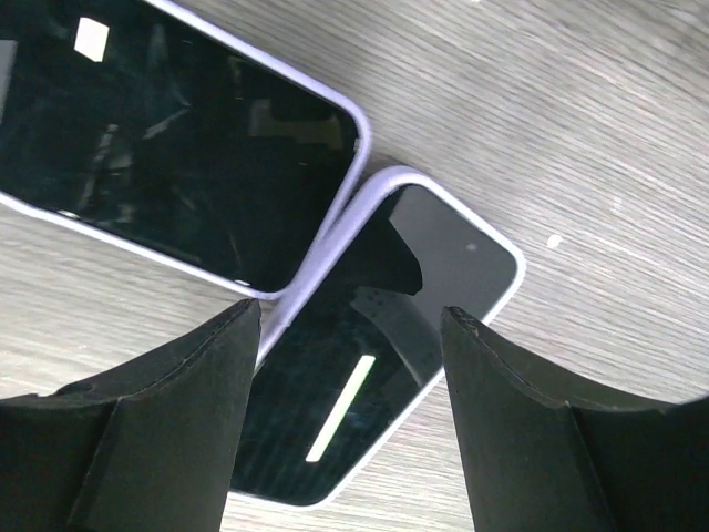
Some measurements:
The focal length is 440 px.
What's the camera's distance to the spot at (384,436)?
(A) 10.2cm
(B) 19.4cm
(B)
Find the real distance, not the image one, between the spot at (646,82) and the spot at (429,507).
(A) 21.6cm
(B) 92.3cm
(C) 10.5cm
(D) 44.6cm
(A)
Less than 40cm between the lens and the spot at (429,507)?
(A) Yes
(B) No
(A)
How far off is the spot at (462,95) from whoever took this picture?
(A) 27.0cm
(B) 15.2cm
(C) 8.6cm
(B)
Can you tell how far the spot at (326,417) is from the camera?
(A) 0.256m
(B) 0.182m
(B)
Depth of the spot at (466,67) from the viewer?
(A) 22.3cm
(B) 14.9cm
(B)
